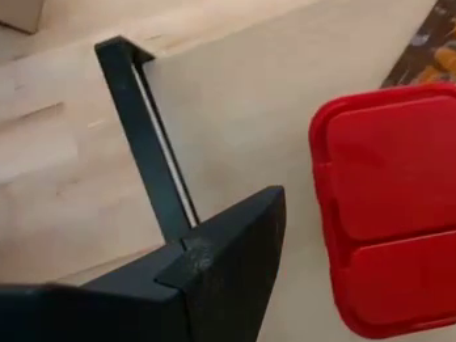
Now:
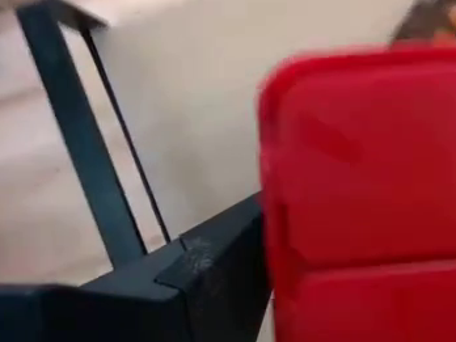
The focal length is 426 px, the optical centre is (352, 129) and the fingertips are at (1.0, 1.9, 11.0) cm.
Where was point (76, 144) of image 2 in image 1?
[142, 154]
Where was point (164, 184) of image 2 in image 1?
[201, 188]
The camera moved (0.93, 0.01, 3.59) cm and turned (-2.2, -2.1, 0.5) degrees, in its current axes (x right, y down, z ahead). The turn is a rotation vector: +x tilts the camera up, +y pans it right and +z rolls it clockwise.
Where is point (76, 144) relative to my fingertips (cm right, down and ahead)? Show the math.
Same point in image 1: (142, 154)
Lens distortion: small
Without the rotation = (142, 154) rotated by (2.2, 2.1, -0.5) degrees = (162, 139)
Shift in x = 162 − 76 = 86 px
Pixels from centre = 162 − 352 = -190 px
Depth = (focal length × move right − pixels from centre × move ahead) / shift = (426 × 0.93 − (-190) × 3.59) / 86 = (396.18 − (-682.1)) / 86 = 1078.28 / 86 = 12.5 cm
Right of the camera = (x − centre x) × depth / focal length = (76 − 352) × 12.5 / 426 = -8.1 cm
Down from the camera = (y − centre y) × depth / focal length = (144 − 129) × 12.5 / 426 = 0.4 cm
Offset = (right, down, depth) − fingertips = (-8.1, 0.4, 12.5) − (1.0, 1.9, 11.0) = (-9.1, -1.5, 1.5) cm
If I closed now, would that point be between the fingertips? no
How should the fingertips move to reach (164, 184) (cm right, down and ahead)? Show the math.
Same point in image 1: (201, 188)
Lens distortion: small
Without the rotation = (201, 188) rotated by (2.2, 2.1, -0.5) degrees = (219, 172)
Shift in x = 219 − 164 = 55 px
Pixels from centre = 219 − 352 = -133 px
Depth = (focal length × move right − pixels from centre × move ahead) / shift = (426 × 0.93 − (-133) × 3.59) / 55 = (396.18 − (-477.47)) / 55 = 873.65 / 55 = 15.9 cm
Right of the camera = (x − centre x) × depth / focal length = (164 − 352) × 15.9 / 426 = -7.0 cm
Down from the camera = (y − centre y) × depth / focal length = (184 − 129) × 15.9 / 426 = 2.1 cm
Offset = (right, down, depth) − fingertips = (-7.0, 2.1, 15.9) − (1.0, 1.9, 11.0) = (-8.0, 0.2, 4.9) cm
If I closed now, would that point be between the fingertips? no
